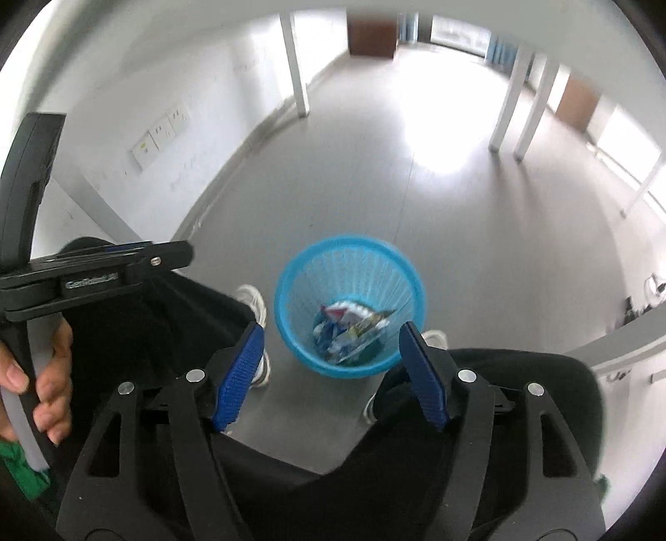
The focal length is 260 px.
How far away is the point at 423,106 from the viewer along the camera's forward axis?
1.185 m

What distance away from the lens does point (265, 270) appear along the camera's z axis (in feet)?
2.461

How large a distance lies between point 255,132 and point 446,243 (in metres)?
0.943

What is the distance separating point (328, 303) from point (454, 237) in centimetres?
45.4

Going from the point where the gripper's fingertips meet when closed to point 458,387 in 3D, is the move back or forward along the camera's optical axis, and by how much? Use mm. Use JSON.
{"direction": "back", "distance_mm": 60}

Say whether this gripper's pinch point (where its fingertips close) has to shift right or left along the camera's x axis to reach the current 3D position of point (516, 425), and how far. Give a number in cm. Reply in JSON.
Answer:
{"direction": "right", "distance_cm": 5.7}

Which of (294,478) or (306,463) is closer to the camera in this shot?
(294,478)

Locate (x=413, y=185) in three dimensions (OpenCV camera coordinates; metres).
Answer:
(0.302, -0.284, 0.870)

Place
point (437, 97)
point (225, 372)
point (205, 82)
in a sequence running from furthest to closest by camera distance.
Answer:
point (437, 97), point (205, 82), point (225, 372)

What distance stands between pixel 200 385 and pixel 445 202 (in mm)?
917

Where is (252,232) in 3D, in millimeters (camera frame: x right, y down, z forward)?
(-262, -104, 825)

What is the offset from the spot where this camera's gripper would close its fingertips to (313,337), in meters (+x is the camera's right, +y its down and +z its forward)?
(-0.038, 0.123, 0.406)

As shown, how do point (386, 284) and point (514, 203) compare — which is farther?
point (514, 203)

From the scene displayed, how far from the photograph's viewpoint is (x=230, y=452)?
7.99 inches

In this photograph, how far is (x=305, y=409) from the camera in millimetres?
550

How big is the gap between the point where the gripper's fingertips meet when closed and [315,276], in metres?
0.427

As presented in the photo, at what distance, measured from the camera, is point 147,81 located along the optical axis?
441 millimetres

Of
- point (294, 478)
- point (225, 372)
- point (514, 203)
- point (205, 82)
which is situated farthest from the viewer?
point (514, 203)

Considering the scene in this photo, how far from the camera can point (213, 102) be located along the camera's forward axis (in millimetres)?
729

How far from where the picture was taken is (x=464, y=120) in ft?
3.635

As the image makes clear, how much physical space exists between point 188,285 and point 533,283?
3.076 ft

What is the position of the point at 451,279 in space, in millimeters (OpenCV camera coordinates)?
(351, 45, 683)

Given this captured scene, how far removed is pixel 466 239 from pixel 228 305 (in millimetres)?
714

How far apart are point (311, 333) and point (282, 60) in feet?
4.238

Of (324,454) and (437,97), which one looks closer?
(324,454)

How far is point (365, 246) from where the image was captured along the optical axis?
1.624 ft

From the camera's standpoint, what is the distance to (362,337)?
531mm
